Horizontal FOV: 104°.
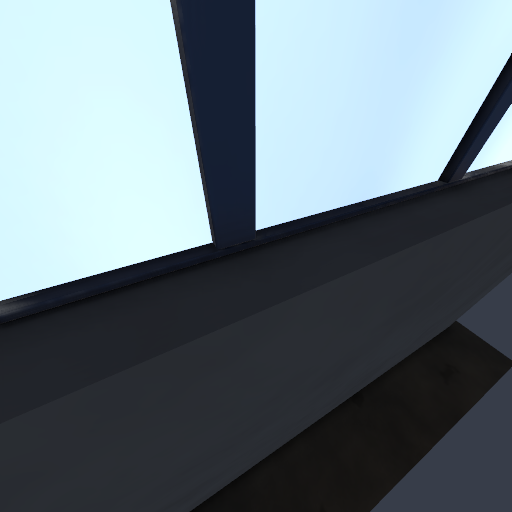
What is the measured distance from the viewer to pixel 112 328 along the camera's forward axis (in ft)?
0.385

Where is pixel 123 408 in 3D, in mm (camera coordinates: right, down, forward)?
(-80, 92, 121)

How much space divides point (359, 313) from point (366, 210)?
114 mm

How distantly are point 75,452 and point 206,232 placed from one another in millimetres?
163

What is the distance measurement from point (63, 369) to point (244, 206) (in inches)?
5.36

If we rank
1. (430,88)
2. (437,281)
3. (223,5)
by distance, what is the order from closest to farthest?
(223,5) → (430,88) → (437,281)

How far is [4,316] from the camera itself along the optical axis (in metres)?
0.117

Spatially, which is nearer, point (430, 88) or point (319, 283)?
point (319, 283)

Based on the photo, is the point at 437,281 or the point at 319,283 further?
the point at 437,281

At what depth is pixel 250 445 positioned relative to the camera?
0.445 meters

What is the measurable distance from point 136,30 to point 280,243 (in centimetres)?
14.6

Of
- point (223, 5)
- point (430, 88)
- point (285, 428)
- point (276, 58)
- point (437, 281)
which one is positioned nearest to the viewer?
point (223, 5)

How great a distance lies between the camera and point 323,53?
12.4 cm

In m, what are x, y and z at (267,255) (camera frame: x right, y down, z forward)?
(0.010, 0.000, 0.167)

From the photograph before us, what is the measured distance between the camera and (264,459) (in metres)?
0.835

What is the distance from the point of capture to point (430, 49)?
15.5 centimetres

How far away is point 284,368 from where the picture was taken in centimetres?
22.0

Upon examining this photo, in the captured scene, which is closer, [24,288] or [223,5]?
[223,5]

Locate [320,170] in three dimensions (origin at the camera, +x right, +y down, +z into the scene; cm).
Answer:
(5.6, -7.5, 17.6)

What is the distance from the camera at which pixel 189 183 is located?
133 millimetres

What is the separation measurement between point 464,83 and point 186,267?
30.9 cm

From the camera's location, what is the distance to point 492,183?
0.944 feet

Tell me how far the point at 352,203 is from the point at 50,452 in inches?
11.83
